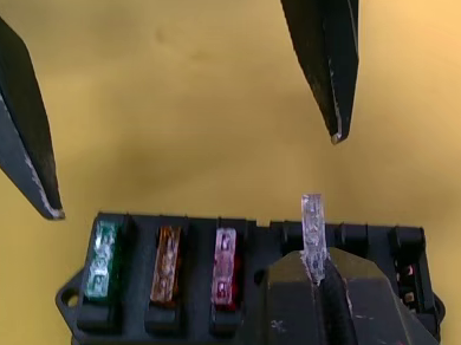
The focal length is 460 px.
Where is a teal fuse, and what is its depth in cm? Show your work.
Location: (101, 275)
Edge pixels: (97, 301), (112, 221)
Span in pixels = √((112 - 97)² + (301 - 221)²) = 81 px
Real span ≈ 2.2 cm
Depth = focal length · real span / span in pixels = 460 · 2.2 / 81 = 12.5 cm
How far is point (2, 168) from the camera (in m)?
0.100
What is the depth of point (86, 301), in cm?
11.7
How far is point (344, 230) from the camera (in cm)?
13.8
